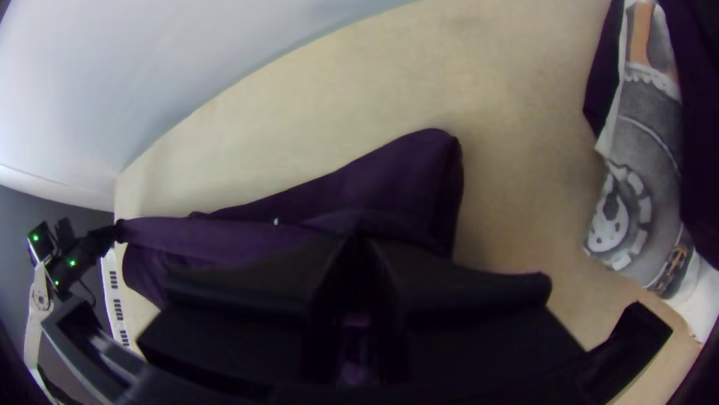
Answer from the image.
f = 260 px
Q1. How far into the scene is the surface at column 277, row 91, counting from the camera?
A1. 9.0 in.

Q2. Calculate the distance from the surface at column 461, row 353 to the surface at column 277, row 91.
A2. 9.6 in.

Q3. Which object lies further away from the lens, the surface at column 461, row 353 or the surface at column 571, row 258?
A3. The surface at column 571, row 258.

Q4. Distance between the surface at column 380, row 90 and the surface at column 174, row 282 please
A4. 6.9 in.

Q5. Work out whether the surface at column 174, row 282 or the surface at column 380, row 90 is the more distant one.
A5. The surface at column 380, row 90.

